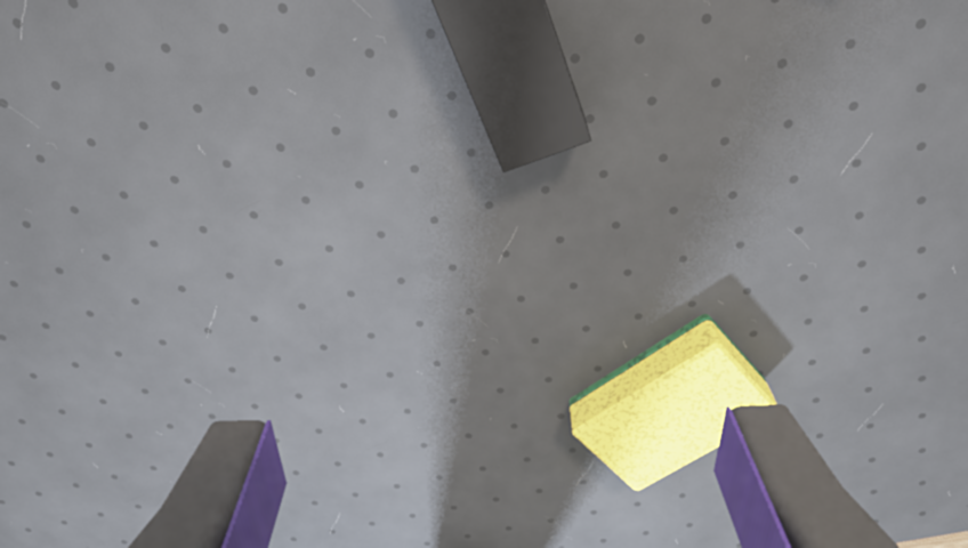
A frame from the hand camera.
The sponge @ column 667, row 403 has a depth from the camera of 0.42 meters.
The spot at column 61, row 31 has a depth from the camera of 0.35 meters.
The block @ column 515, row 77 has a depth from the camera of 0.32 meters.
The spot at column 238, row 272 has a depth from the camera of 0.42 meters.
The spot at column 872, row 340 has a depth from the camera of 0.43 meters.
